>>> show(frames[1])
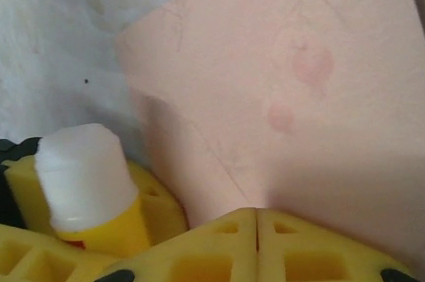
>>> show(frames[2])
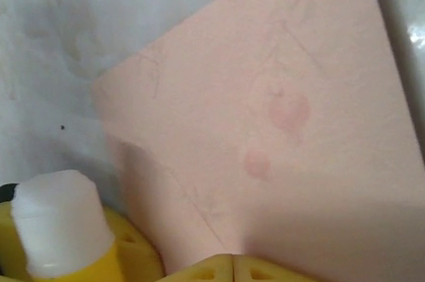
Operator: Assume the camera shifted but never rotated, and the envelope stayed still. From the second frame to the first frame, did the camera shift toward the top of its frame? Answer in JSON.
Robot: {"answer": "no"}
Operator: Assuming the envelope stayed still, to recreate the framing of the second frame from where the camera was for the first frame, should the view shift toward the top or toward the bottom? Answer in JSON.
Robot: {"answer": "toward the top"}
